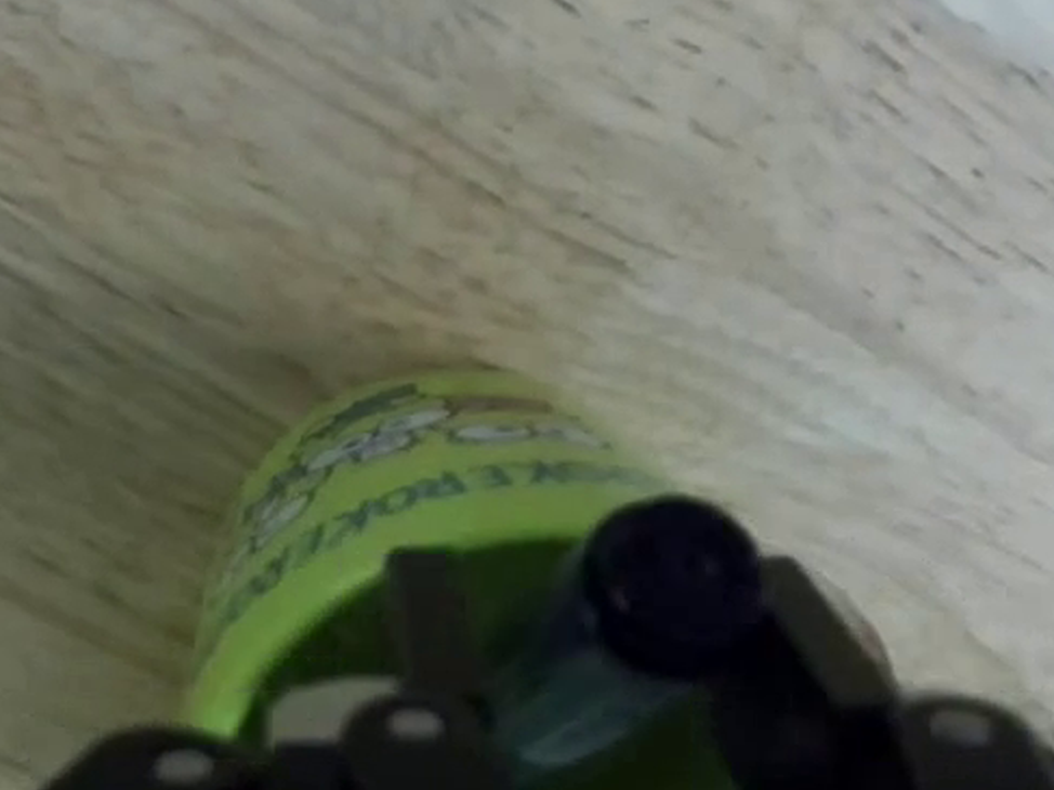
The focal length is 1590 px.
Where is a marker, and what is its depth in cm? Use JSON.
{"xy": [672, 585], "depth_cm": 15.8}
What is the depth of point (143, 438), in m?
0.265
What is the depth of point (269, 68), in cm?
25.0
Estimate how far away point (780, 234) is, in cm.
25.9
